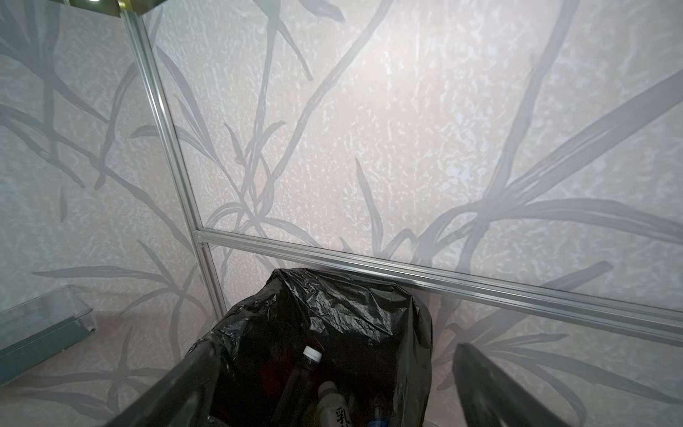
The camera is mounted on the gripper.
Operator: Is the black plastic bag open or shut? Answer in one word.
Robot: Open
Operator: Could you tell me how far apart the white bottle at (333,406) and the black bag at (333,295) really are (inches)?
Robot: about 7.5 in
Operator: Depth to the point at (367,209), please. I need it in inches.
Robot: about 19.0 in
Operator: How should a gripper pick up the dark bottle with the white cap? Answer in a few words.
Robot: From above, gripping near the cap
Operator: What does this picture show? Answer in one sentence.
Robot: A black plastic bag with several bottles in it sits against a pale wall panel with a grey leaf pattern and metal trim.
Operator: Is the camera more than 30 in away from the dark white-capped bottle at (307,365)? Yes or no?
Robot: no
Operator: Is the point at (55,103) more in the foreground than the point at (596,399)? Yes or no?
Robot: no
